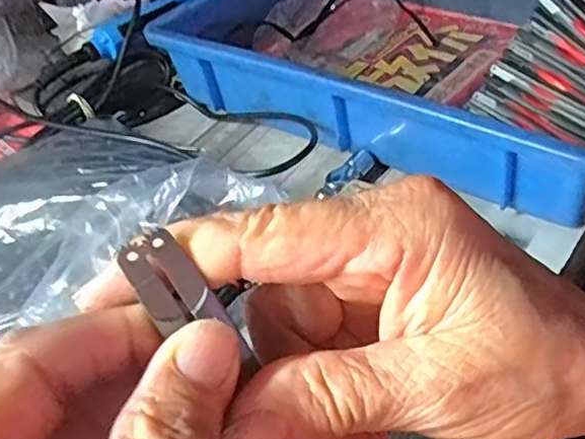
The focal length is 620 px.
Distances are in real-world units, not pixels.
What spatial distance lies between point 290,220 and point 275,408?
43mm

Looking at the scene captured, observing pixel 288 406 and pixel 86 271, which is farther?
pixel 86 271

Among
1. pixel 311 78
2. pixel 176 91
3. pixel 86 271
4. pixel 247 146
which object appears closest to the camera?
pixel 86 271

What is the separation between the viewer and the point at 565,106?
456 mm

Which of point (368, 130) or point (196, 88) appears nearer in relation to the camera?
point (368, 130)

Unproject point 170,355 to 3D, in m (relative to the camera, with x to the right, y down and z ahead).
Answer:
(-0.026, 0.030, 0.137)

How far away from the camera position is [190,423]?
129 mm

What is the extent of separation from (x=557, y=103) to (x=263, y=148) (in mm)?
252

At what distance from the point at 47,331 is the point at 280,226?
0.05 m

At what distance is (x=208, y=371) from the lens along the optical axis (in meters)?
0.14

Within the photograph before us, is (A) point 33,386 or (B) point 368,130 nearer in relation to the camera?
(A) point 33,386

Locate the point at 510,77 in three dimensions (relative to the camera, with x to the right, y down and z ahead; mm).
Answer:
(170, -110, 473)

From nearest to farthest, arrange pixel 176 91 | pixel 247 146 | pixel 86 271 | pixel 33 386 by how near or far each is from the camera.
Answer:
pixel 33 386 → pixel 86 271 → pixel 247 146 → pixel 176 91

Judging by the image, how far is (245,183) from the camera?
0.42 meters

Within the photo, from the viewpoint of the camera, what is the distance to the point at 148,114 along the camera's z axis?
64.1 cm

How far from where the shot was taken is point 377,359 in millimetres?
144

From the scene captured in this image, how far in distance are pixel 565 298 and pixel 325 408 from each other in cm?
6.6

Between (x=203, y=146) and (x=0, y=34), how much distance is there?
22.2 centimetres

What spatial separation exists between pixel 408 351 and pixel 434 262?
22mm

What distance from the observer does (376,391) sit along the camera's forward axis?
0.14 meters

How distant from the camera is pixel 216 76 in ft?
1.90

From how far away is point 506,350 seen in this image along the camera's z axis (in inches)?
5.44

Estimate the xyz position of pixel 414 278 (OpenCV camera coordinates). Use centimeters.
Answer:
(2.9, 1.4, 14.3)
